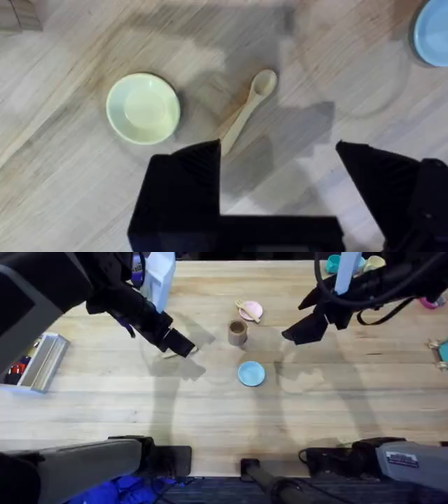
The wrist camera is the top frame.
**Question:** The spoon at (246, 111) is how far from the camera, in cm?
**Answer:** Roughly 29.0 centimeters.

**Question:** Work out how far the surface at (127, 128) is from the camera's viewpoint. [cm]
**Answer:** Roughly 28.8 centimeters.

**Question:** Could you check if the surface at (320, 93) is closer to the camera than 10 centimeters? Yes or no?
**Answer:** No.

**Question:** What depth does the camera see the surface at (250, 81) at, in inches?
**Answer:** Roughly 11.3 inches.

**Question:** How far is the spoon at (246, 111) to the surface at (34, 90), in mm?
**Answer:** Roughly 236 millimeters.

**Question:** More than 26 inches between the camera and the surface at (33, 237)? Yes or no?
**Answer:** No.

